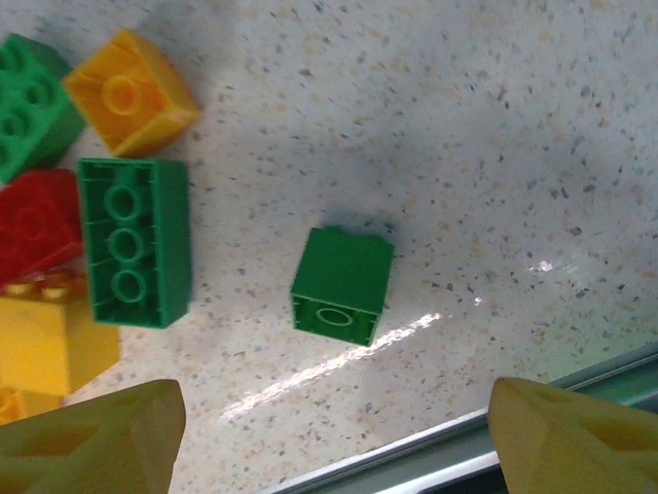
- To approach the red lego at (39, 210) from its side facing away from the gripper, should you come in from the right or left, in the camera's view?
- left
- Which side of centre, right or left, is the only one the red lego at (39, 210) is absent from?
- right
- Looking at this photo's reflection in a mirror, which side of the picture is the green brick at (42, 122) on, right or left?
- right
- If you index the photo as a matrix with rows counted from the top, does the green brick at (42, 122) sit in an earlier row than the red lego at (39, 210)?
- yes
- Suppose the image were accidentally flipped horizontally. Would the green brick at (42, 122) then show up to the left or right of the green lego at (341, 280)?
- right
